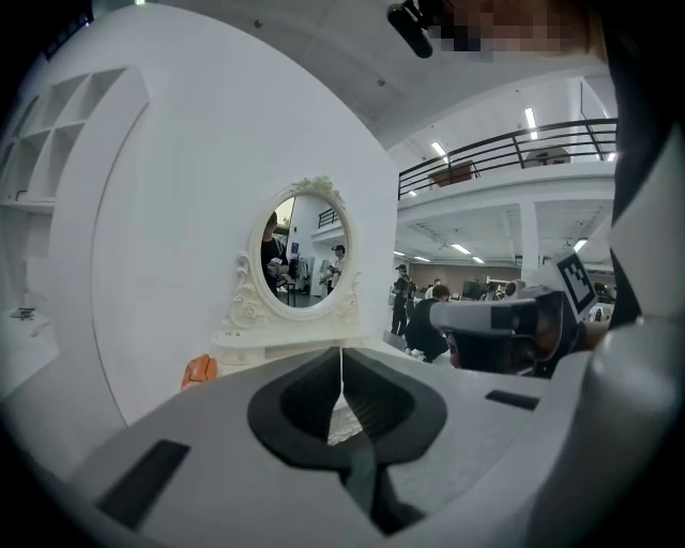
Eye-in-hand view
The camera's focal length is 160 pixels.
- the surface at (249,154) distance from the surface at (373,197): 0.724 m
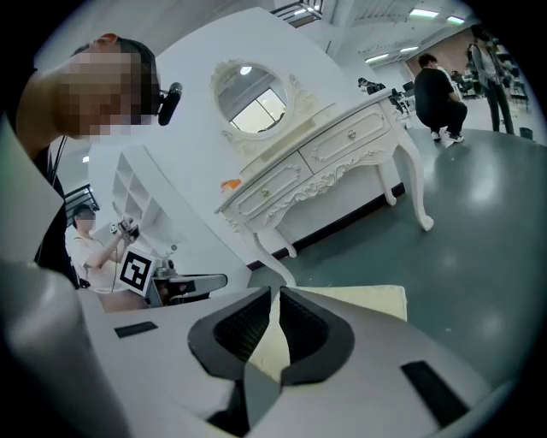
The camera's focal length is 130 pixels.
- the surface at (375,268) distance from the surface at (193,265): 1.267 m
